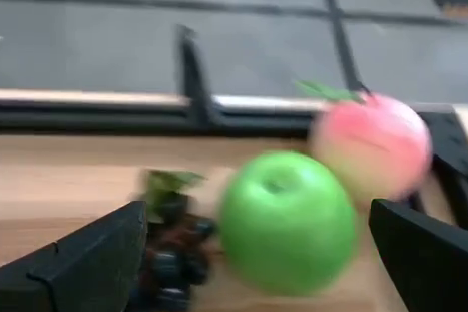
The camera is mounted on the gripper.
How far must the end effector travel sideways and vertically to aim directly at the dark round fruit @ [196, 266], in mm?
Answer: 31 mm left, 68 mm down
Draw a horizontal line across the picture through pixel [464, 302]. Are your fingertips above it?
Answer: Yes
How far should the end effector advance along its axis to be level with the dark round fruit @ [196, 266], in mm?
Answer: About 55 mm
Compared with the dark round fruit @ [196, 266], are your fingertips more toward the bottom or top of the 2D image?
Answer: Top
